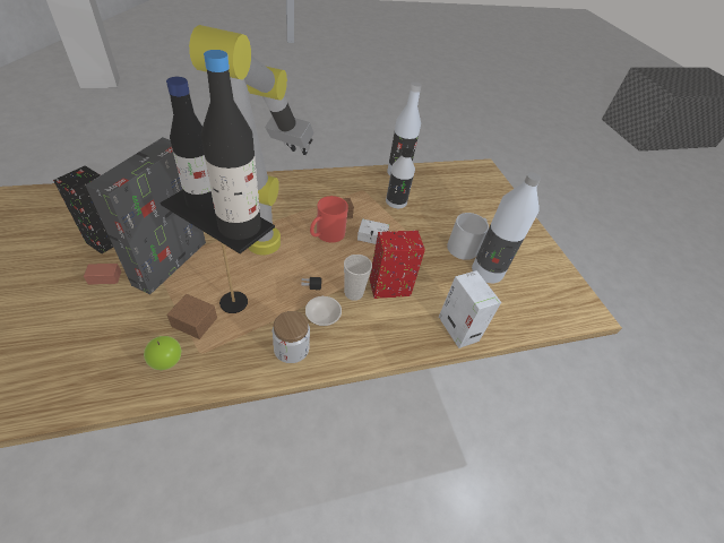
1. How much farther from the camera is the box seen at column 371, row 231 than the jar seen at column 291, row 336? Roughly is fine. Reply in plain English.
Looks like 13 inches.
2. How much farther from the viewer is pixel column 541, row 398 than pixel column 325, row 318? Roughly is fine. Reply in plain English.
Around 27 inches, I think.
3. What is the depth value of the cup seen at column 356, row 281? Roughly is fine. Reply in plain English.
Its depth is about 38 inches.
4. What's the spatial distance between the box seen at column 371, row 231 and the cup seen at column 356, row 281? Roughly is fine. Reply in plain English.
9 inches
